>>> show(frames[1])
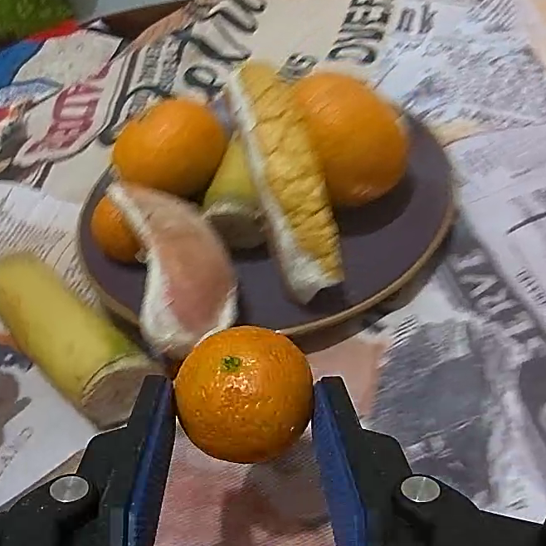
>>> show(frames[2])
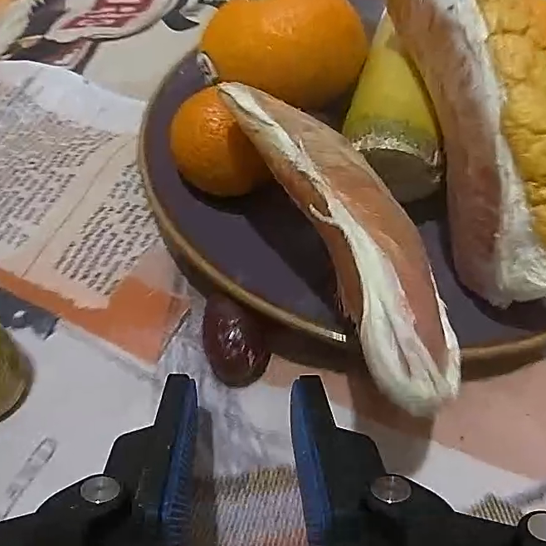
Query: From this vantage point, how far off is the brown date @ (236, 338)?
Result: 13.6 cm.
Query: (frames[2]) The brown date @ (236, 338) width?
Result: 1.7 cm.
